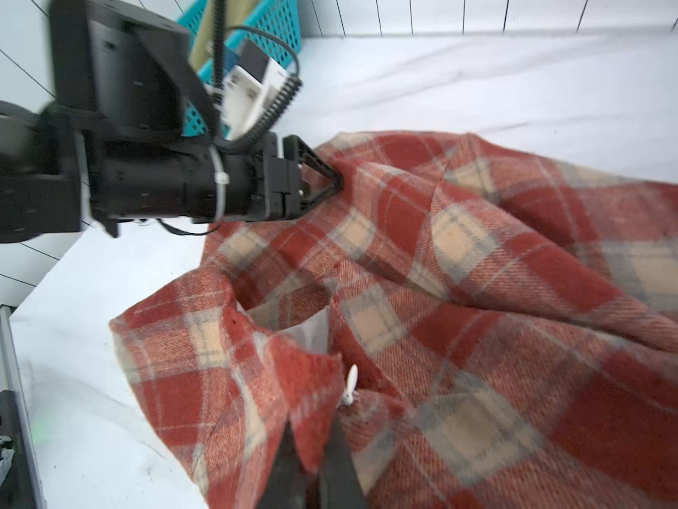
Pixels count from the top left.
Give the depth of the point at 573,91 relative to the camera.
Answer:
Its depth is about 302 mm.
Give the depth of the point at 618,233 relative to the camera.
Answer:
Its depth is about 213 mm.
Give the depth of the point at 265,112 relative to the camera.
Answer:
Its depth is about 210 mm.
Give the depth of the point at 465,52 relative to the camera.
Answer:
Its depth is about 378 mm.
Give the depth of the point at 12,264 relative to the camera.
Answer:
Its depth is about 452 mm.
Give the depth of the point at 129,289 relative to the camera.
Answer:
Its depth is about 376 mm.
